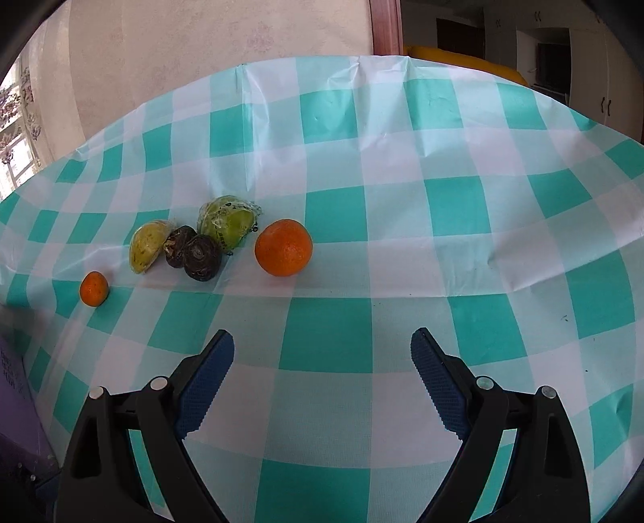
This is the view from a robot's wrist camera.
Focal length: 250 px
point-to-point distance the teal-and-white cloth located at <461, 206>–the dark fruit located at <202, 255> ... 0.23 metres
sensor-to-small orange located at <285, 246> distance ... 0.18 metres
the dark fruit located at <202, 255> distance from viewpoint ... 0.20 metres
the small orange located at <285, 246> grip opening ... 0.04 metres
